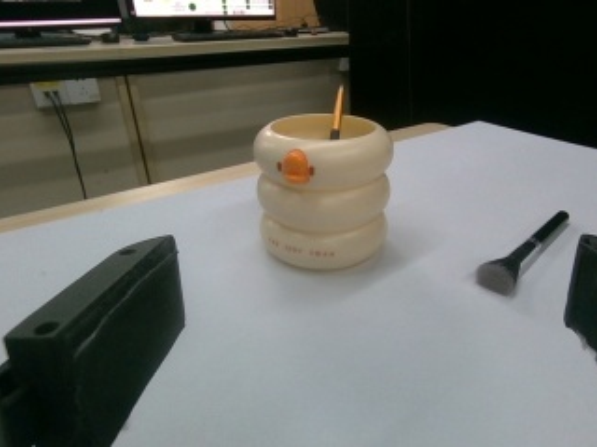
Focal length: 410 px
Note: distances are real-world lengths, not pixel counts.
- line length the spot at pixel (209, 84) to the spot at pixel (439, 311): 1462 millimetres
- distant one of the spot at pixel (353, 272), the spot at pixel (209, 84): the spot at pixel (209, 84)
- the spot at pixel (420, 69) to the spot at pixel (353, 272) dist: 1360 millimetres
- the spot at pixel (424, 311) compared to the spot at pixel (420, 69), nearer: the spot at pixel (424, 311)
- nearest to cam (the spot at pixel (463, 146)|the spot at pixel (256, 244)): the spot at pixel (256, 244)
